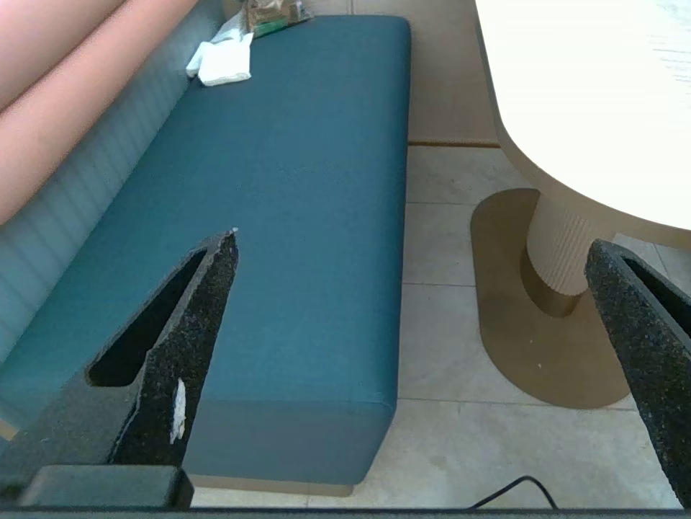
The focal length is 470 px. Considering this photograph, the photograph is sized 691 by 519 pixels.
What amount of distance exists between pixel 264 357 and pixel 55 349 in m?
0.28

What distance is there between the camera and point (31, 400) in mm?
598

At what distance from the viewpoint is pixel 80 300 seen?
2.203ft

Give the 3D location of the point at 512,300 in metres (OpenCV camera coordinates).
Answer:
(0.417, 0.102, 1.144)

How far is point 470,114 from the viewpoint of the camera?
1.48 m

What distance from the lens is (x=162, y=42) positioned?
898mm

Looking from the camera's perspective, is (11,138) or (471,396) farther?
(471,396)

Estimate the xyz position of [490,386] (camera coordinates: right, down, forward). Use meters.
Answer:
(0.321, 0.281, 1.011)

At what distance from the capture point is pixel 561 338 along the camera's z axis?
41.91 inches

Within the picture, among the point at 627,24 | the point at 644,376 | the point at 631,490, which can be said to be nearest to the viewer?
the point at 644,376

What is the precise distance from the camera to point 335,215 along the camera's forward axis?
0.76 metres

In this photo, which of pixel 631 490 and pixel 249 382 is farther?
pixel 631 490

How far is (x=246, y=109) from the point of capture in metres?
0.98

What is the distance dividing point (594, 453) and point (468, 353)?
32.2 cm

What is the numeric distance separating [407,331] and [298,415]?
56.4 centimetres

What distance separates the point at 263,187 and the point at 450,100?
2.880ft

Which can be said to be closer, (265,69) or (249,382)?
(249,382)

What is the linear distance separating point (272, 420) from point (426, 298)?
64.8cm

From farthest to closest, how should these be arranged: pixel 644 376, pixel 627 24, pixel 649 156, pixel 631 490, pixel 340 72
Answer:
pixel 340 72 > pixel 631 490 > pixel 627 24 > pixel 649 156 > pixel 644 376

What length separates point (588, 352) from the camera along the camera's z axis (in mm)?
1036

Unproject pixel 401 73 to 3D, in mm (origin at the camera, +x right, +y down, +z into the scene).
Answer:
(130, -428, 1071)

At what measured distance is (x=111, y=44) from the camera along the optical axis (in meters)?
0.76

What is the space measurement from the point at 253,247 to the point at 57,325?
280 mm
